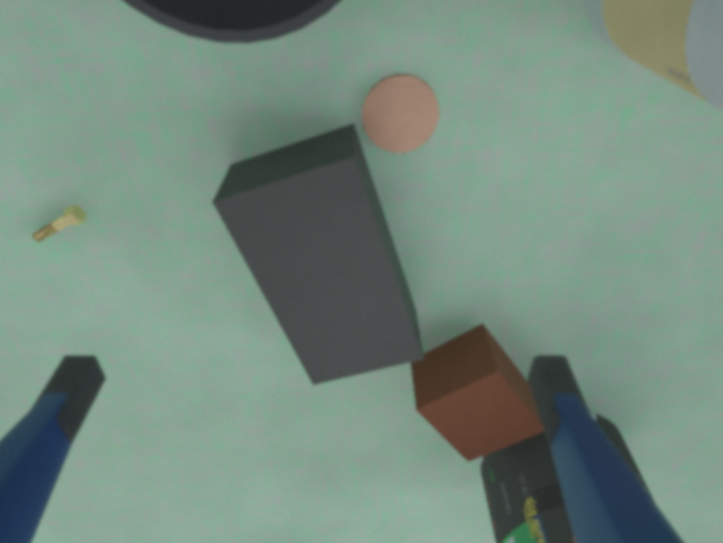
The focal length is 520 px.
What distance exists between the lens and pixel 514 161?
0.598 ft

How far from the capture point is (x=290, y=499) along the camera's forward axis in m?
0.297

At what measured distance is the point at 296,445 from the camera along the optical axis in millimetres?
269

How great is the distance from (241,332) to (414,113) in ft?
0.385

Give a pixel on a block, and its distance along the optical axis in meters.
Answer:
(323, 254), 0.168 meters

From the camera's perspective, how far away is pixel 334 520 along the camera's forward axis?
310 millimetres

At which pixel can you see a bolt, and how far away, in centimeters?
(61, 223), 18.8 centimeters

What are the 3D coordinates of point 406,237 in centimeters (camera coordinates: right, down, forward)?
(1.7, -1.3, 19.9)

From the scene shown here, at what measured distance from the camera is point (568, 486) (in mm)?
86

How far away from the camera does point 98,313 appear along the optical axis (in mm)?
218

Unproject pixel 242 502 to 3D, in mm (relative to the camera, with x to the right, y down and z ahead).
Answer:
(-71, 137, 298)

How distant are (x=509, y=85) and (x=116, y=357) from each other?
196 millimetres

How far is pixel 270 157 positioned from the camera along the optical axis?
17.3 cm

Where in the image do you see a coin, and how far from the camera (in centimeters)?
(399, 113), 17.1 centimeters

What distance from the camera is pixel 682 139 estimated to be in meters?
0.179

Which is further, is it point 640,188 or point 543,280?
point 543,280

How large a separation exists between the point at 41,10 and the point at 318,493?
0.256 metres
